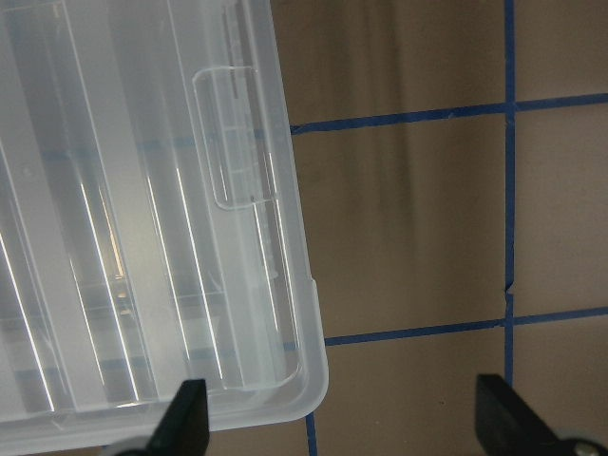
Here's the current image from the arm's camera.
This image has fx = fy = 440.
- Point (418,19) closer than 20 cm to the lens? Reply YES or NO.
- NO
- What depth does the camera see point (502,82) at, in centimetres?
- 44.7 cm
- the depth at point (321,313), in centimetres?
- 50.1 cm
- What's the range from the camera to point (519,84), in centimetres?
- 44.8 cm
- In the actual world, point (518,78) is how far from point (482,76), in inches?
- 1.5 in
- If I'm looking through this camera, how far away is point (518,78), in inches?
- 17.6 in
